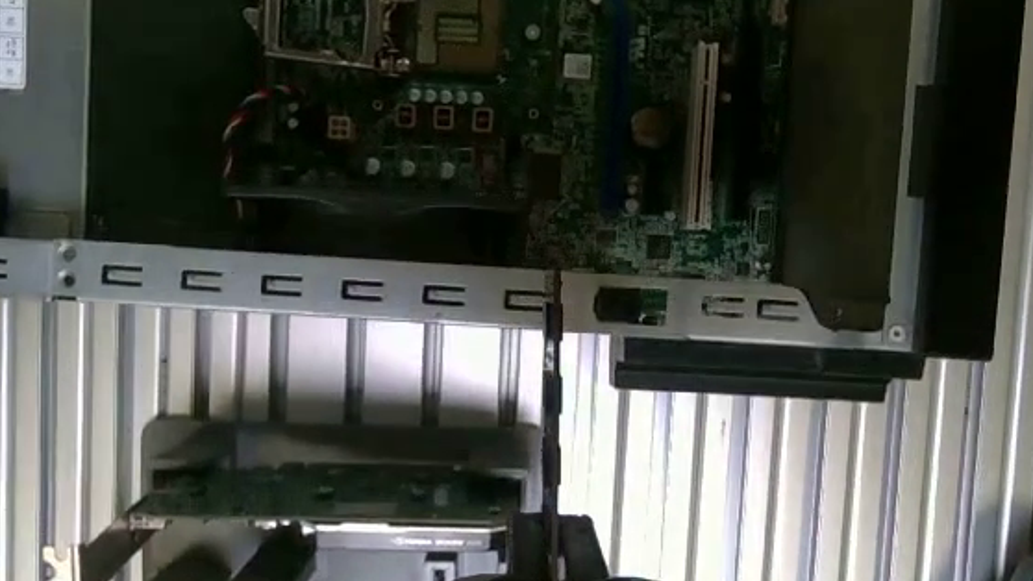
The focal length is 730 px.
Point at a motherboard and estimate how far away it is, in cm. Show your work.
Location: (558, 67)
Opposite edges: (260, 32), (785, 73)
Size in the image = sqrt((785 - 260)^2 + (73 - 32)^2) = 527 px
Actual size: about 24.5 cm
Depth = focal length * actual size / size in the image = 730 * 24.5 / 527 = 33.9 cm
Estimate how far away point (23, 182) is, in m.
0.21
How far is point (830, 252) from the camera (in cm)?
27.0
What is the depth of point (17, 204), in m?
0.21
